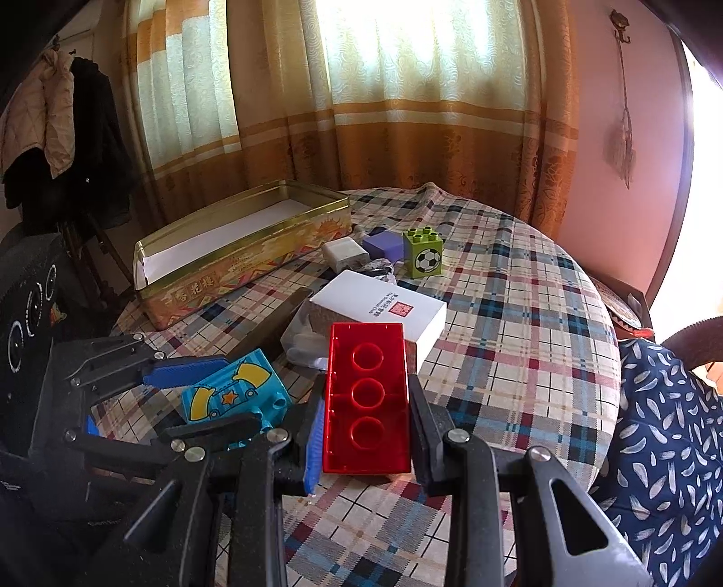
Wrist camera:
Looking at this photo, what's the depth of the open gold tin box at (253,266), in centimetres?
28.7
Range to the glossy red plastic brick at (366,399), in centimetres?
10.3
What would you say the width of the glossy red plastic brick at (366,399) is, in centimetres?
3.1
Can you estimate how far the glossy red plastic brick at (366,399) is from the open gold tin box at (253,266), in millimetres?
238
